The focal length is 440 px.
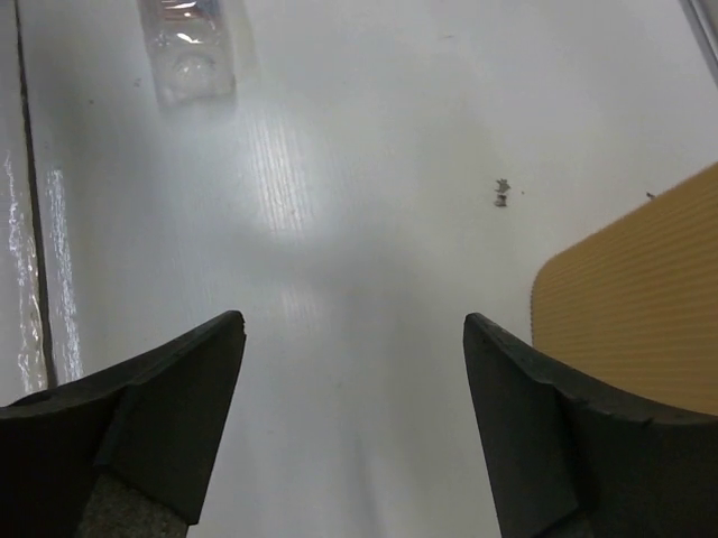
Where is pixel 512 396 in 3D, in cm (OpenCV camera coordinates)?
(3.2, 3.0, 10.0)

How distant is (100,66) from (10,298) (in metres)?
0.20

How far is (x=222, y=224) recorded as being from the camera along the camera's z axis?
357 millimetres

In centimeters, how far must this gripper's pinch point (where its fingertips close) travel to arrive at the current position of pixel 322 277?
21.6

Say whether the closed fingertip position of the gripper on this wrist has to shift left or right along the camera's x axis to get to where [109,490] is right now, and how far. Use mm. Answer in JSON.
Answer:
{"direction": "left", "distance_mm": 39}

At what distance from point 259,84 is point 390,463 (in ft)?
1.12

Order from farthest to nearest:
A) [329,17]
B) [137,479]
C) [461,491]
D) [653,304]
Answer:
[329,17] > [461,491] > [653,304] > [137,479]

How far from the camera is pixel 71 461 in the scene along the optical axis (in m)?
0.07

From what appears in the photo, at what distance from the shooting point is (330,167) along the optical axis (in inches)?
15.24

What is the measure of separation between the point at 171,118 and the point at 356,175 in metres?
0.16

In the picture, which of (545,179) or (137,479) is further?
(545,179)

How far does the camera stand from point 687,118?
48.4cm

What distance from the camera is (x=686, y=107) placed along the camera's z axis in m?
0.49

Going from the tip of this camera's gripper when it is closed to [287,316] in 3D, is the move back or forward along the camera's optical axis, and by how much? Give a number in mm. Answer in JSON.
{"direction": "forward", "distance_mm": 200}

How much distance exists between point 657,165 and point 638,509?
1.650 ft

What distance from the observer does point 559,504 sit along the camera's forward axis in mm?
75

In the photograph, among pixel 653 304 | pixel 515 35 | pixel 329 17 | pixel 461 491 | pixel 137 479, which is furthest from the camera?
pixel 515 35

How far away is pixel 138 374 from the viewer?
0.09 meters

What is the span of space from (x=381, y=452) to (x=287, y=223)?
19.7cm

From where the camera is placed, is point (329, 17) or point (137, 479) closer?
point (137, 479)

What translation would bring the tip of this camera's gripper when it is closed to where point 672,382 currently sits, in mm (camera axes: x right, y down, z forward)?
(168, 44, 84)

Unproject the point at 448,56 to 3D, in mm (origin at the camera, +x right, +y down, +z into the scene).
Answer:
(79, -210, 440)

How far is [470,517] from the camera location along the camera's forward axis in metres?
0.34

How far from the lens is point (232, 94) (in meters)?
0.39

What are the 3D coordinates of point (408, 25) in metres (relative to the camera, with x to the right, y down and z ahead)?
(0.040, -0.242, 0.440)

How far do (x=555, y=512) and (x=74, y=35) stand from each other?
47.4 cm

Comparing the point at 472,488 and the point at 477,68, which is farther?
the point at 477,68
